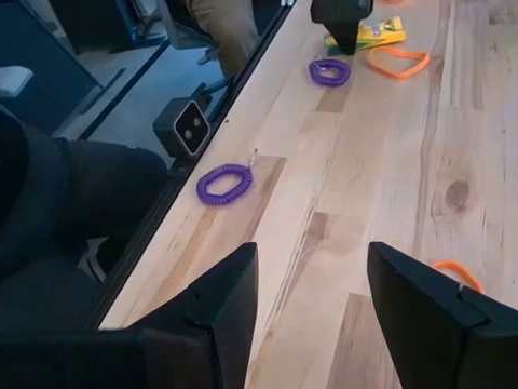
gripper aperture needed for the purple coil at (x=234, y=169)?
5.5 cm
